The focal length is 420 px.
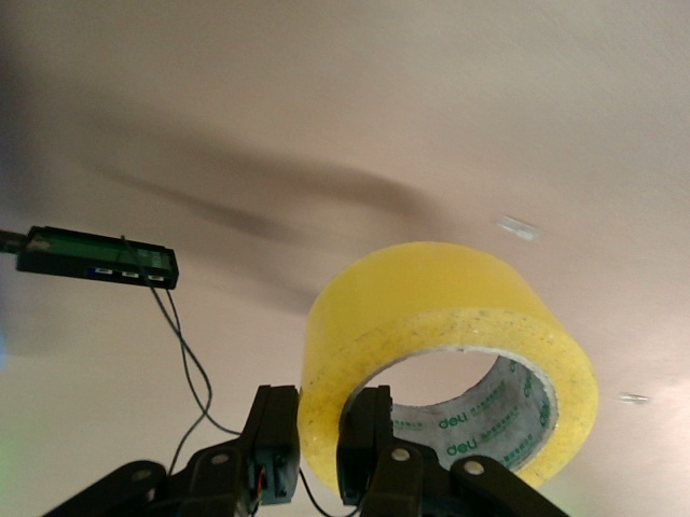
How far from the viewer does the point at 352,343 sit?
0.428ft

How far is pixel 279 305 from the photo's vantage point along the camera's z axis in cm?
29.3

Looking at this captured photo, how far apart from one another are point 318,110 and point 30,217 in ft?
0.591

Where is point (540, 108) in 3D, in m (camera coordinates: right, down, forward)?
(0.101, -0.082, 0.219)

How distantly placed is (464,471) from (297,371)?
0.804 ft

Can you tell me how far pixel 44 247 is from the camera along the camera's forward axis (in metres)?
0.198

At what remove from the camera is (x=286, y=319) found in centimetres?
30.1

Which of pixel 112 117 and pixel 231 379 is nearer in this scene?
pixel 112 117

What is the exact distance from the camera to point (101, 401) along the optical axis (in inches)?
13.72

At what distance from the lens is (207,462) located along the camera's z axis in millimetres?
107

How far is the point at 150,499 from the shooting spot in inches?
3.94

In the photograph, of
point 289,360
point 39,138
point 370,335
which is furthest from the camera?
point 289,360

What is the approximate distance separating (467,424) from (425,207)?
4.92 inches

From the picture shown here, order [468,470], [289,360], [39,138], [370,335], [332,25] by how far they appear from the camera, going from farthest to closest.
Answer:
[289,360] > [39,138] > [332,25] > [370,335] > [468,470]

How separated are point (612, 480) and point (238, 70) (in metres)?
0.570

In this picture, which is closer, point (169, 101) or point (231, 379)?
point (169, 101)

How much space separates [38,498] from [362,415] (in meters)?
0.488

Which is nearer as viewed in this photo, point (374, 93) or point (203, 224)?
point (374, 93)

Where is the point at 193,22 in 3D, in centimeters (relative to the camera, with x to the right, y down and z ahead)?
(-7.0, -10.9, 18.8)

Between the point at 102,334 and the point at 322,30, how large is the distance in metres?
0.255

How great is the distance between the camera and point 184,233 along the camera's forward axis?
25.4 centimetres

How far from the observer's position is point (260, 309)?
295mm

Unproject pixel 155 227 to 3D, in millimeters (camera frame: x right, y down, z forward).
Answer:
(-116, -21, 251)
